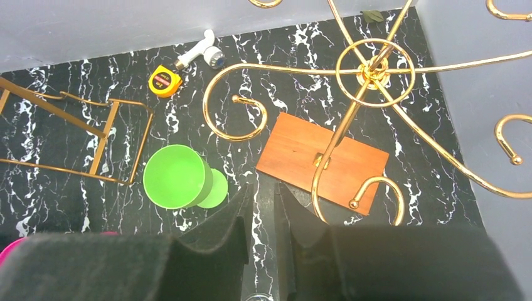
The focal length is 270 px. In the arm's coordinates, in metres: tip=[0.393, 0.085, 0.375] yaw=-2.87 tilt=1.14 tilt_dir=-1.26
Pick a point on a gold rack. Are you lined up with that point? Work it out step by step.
Gold rack: pixel (374, 72)
Where the gripper would land if lowered vertically: (281, 214)
Error right in the picture ≈ 0.079 m
Error up in the picture ≈ 0.087 m
Picture right, in the arm's axes = (cos(yaw), sin(yaw)) = (cos(-2.87), sin(-2.87)) = (-0.963, -0.268)
Picture up, in the arm's axes = (-sin(yaw), cos(yaw)) = (0.268, -0.963)
Move = error right * picture right + error up * picture up = 0.079 * (-0.963, -0.268) + 0.087 * (0.268, -0.963) = (-0.053, -0.105) m
New position = tip + move = (0.393, 0.085) + (-0.053, -0.105) = (0.340, -0.020) m
Length of the move = sqrt((-0.053)^2 + (-0.105)^2) = 0.118 m
Lined up (within 0.02 m)? 0.118 >= 0.02, so no
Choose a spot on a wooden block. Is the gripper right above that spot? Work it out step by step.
Wooden block: pixel (300, 138)
Where the gripper would land if lowered vertically: (281, 214)
Error right in the picture ≈ 0.039 m
Error up in the picture ≈ 0.136 m
Picture right, in the arm's axes = (cos(yaw), sin(yaw)) = (cos(-2.87), sin(-2.87)) = (-0.963, -0.268)
Picture up, in the arm's axes = (-sin(yaw), cos(yaw)) = (0.268, -0.963)
Move = error right * picture right + error up * picture up = 0.039 * (-0.963, -0.268) + 0.136 * (0.268, -0.963) = (-0.001, -0.141) m
New position = tip + move = (0.393, 0.085) + (-0.001, -0.141) = (0.392, -0.056) m
Length of the move = sqrt((-0.001)^2 + (-0.141)^2) = 0.141 m
Lined up (within 0.02 m)? 0.141 >= 0.02, so no
